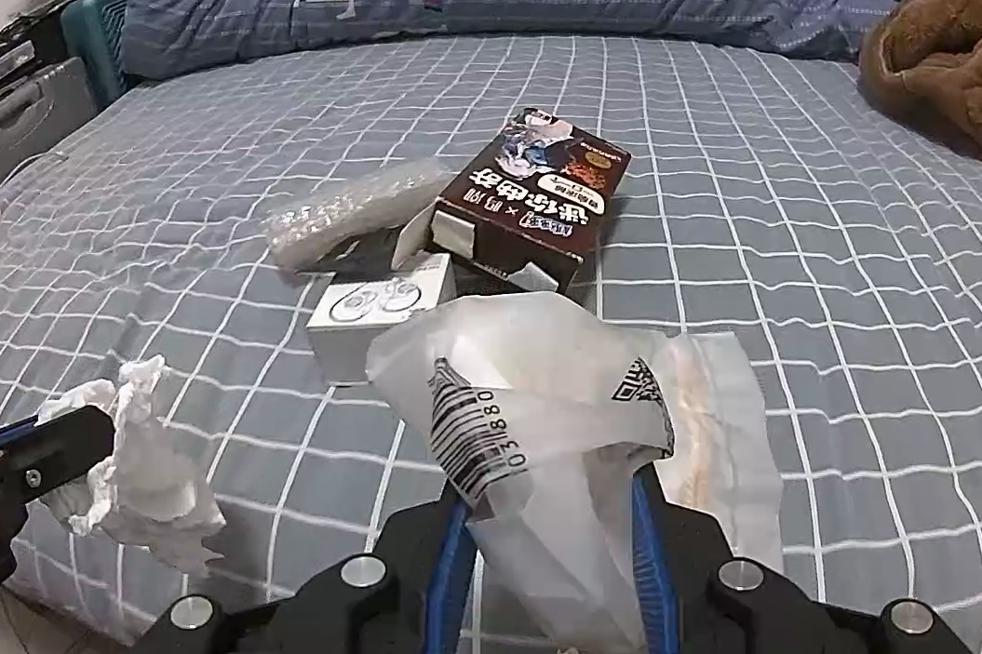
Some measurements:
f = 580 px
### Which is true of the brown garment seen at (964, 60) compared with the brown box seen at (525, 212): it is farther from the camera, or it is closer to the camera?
farther

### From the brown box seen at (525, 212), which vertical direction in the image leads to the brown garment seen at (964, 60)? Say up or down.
up

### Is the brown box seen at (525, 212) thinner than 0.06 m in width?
no

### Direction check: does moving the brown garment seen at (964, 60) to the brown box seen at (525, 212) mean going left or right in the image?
left

